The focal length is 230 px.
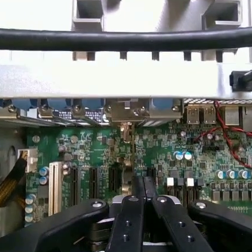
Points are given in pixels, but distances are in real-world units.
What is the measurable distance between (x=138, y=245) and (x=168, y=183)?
0.158 m

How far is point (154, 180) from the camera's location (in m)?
0.239

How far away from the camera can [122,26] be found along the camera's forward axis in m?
0.271

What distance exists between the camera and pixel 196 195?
0.242 m

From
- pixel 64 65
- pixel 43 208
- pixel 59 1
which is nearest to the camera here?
pixel 64 65

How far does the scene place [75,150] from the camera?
248 millimetres

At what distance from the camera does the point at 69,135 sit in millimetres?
249

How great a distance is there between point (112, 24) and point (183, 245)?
0.841 feet

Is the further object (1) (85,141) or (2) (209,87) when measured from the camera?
(1) (85,141)

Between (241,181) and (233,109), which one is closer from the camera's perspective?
(233,109)

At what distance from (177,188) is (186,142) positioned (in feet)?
0.165

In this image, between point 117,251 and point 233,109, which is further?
point 233,109

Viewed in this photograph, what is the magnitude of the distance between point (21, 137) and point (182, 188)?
0.182 meters

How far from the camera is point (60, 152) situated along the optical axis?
248mm

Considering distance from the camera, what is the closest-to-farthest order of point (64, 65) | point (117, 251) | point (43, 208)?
point (117, 251) < point (64, 65) < point (43, 208)

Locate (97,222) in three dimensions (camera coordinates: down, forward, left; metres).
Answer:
(0.044, 0.103, 0.013)

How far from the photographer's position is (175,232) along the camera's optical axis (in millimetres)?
83

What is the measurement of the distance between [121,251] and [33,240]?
1.26 inches

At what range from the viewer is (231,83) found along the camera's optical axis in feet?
0.331

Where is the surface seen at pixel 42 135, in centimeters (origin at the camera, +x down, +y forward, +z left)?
(1.0, 24.9, 9.2)

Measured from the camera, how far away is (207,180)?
248 millimetres

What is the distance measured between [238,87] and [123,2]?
0.224 meters

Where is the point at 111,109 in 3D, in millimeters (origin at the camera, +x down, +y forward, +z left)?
(-11, 140, 9)
